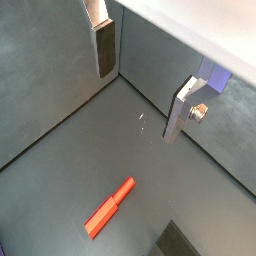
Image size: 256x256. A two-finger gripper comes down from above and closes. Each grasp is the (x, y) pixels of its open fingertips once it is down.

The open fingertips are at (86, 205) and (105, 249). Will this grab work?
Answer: Yes

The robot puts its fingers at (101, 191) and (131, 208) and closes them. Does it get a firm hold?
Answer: Yes

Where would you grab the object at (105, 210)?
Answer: [[104, 194], [120, 219]]

